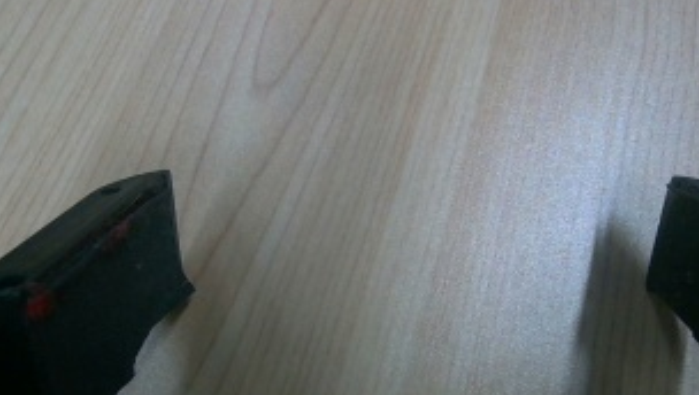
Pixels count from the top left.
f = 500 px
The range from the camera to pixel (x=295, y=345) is 10 cm.
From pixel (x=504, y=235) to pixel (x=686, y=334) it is 4 cm.
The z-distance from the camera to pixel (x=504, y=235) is 10 cm.
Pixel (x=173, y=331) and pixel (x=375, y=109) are 6 cm apart.
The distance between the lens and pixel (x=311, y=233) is 10 cm.
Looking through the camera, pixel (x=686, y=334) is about 9 cm away.
